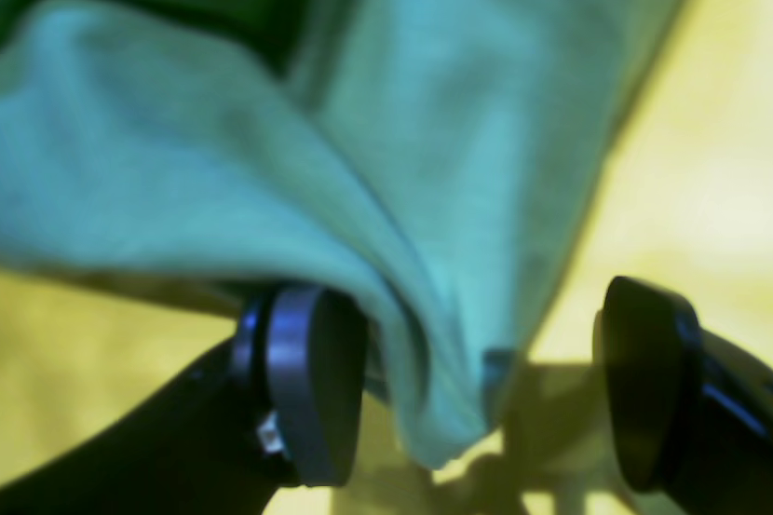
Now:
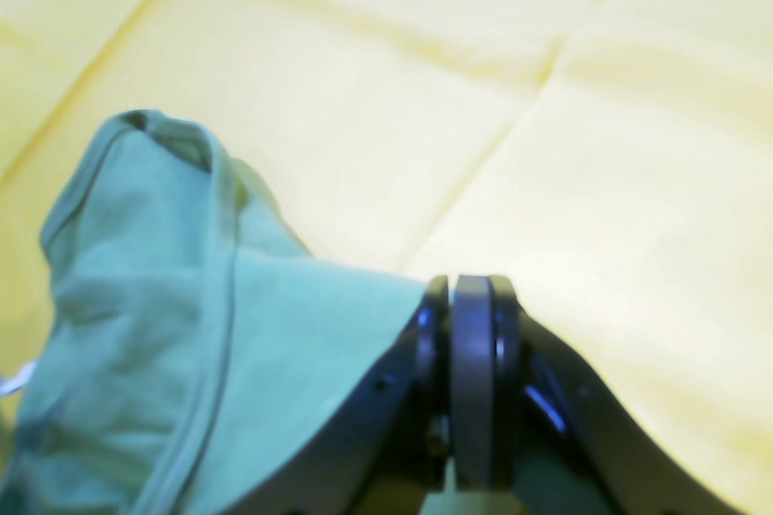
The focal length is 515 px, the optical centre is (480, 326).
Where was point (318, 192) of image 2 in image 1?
out of view
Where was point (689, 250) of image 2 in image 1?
out of view
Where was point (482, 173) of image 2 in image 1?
out of view
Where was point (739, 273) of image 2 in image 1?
out of view
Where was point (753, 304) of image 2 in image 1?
out of view
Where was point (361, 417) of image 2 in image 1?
on the gripper
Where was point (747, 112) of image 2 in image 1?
out of view
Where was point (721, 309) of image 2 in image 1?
out of view
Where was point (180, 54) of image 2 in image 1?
out of view
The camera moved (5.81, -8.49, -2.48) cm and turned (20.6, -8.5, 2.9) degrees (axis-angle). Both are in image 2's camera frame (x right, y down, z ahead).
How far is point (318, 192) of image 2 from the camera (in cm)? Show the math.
Match in image 1: out of view, so can't triangulate
Estimated depth ≈ 22.6 cm
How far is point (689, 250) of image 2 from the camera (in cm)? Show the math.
Match in image 1: out of view, so can't triangulate
Estimated depth ≈ 19.8 cm
